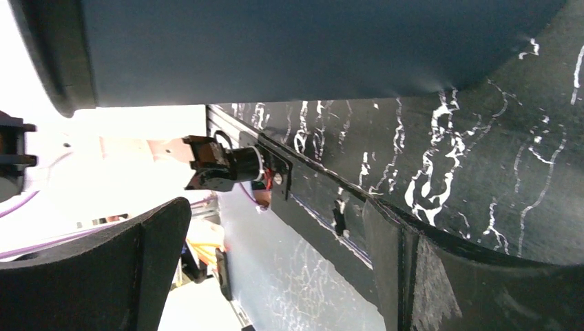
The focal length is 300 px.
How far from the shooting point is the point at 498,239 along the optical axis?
229mm

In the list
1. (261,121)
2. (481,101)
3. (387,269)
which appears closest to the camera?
(387,269)

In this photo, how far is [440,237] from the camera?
92mm

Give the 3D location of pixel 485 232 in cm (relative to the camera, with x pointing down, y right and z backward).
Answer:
(5.1, 15.5, -23.7)

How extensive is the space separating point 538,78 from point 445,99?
6.5 centimetres

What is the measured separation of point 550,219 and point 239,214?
1.979 feet

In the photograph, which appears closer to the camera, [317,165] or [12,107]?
[317,165]

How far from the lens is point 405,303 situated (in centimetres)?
9.8

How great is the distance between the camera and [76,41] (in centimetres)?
10.1

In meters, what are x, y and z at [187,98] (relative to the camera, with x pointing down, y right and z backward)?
(-0.034, -0.051, -0.145)

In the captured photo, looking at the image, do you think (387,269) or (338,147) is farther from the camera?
(338,147)

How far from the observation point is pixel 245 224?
2.262ft

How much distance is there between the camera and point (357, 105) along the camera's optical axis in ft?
1.102

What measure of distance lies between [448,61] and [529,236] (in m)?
0.138

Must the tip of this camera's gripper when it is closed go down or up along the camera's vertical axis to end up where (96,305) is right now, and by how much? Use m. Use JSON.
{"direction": "down", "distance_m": 0.018}

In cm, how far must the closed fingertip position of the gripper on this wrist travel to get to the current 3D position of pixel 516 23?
17.7

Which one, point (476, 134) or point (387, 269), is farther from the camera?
point (476, 134)

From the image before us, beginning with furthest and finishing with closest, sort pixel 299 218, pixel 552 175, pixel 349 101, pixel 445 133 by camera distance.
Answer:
pixel 299 218 → pixel 349 101 → pixel 445 133 → pixel 552 175

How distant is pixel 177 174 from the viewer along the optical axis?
17.30 inches

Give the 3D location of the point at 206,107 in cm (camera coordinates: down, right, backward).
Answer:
(-16.3, -23.0, -80.2)

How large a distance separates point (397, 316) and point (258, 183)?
0.489 meters

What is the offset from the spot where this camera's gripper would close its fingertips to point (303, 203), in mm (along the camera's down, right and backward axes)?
(37, 25, -313)

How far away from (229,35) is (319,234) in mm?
355

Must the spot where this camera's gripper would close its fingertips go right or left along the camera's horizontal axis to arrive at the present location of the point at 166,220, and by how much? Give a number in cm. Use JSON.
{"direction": "left", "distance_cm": 4.2}

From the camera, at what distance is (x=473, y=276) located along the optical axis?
6.2cm

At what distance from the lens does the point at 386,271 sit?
11.6 cm

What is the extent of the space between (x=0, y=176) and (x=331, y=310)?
0.427 m
